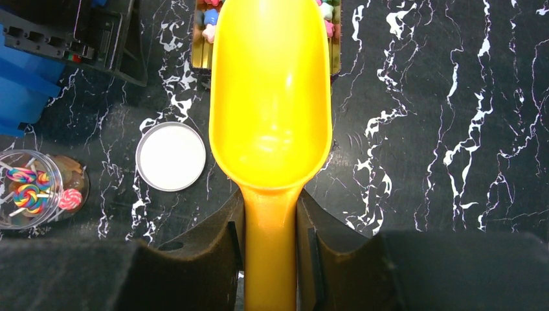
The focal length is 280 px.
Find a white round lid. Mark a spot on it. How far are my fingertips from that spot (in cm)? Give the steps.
Where the fingertips would meet: at (271, 194), depth ≈ 14.9 cm
White round lid: at (170, 153), depth ≈ 35.0 cm
Ahead = object depth - fingertip depth = 35.0 - 14.9 = 20.1 cm
Right of the fingertips ≈ -12.9 cm
Down from the fingertips ≈ -2.5 cm
Straight-line distance = √(ahead² + right² + down²) = √(20.1² + (-12.9)² + (-2.5)²) = 24.0 cm
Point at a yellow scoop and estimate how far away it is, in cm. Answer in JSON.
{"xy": [269, 109], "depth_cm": 15.4}
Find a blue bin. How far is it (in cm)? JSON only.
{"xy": [29, 71], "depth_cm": 31.0}
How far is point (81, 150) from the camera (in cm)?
35.1
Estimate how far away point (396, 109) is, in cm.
36.7
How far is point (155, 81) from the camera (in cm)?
36.2
